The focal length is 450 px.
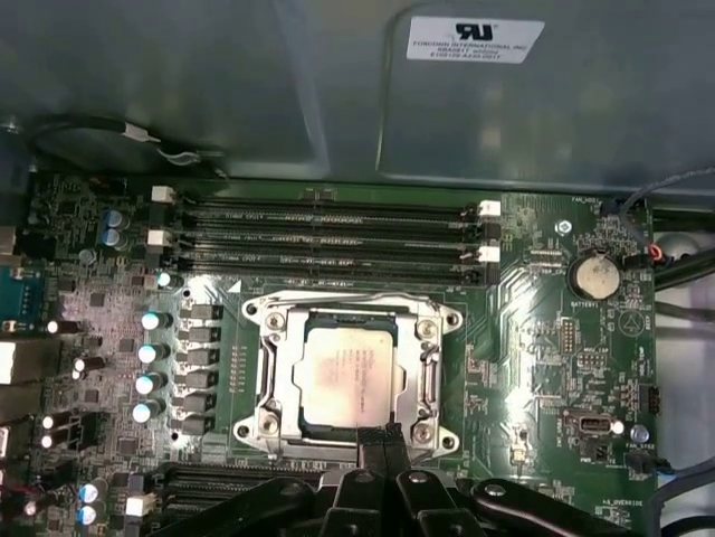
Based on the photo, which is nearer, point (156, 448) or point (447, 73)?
point (447, 73)

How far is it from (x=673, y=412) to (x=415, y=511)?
191mm

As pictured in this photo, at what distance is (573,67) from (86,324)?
0.725ft

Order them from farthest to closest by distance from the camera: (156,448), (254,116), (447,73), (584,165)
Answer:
1. (156,448)
2. (584,165)
3. (254,116)
4. (447,73)

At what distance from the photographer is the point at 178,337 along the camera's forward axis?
20.7 cm

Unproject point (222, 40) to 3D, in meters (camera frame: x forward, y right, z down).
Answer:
(0.112, -0.034, -0.059)

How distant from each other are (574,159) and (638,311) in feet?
0.28

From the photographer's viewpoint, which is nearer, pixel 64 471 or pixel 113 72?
pixel 113 72

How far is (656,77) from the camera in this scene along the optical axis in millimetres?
116

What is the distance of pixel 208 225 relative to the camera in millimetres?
211

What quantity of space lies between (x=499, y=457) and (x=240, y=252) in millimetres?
152

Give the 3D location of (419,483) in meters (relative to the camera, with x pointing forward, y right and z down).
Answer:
(0.109, 0.016, 0.052)

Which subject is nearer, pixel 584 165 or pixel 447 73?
pixel 447 73

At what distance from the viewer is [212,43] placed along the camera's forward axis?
113 millimetres

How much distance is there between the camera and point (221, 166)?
211mm

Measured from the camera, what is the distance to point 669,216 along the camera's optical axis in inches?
8.87

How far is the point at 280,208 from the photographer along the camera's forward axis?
212 millimetres

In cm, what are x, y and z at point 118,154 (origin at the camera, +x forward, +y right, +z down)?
(19.2, -10.3, -5.2)

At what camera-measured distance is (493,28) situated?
0.331 ft

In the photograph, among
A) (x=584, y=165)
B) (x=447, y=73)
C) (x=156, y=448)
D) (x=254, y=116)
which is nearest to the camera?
(x=447, y=73)

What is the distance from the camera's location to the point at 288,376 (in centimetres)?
19.9

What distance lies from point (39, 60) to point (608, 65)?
0.514ft

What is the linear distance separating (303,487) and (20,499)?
167 mm
